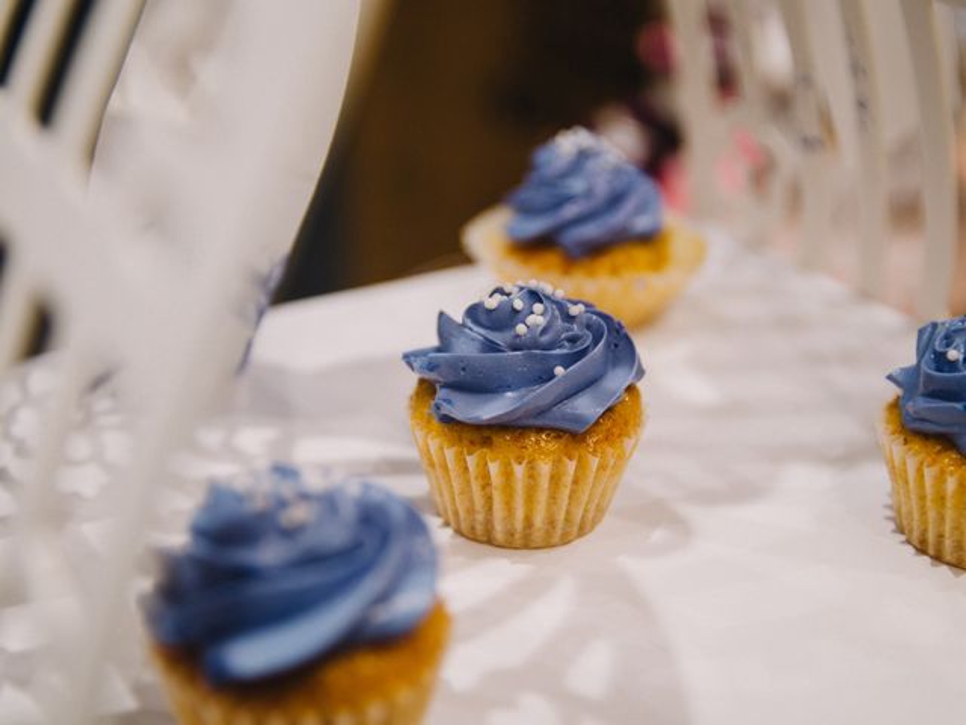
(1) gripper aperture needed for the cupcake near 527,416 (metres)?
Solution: 0.07 metres.
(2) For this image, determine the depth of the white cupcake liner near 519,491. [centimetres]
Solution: 39 centimetres.
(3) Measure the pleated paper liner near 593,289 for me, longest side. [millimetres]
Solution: 75 millimetres.
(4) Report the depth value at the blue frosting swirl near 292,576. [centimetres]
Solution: 31 centimetres.
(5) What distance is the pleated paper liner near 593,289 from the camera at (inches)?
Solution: 20 inches.
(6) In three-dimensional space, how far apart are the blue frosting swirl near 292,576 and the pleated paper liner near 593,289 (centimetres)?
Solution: 21 centimetres.
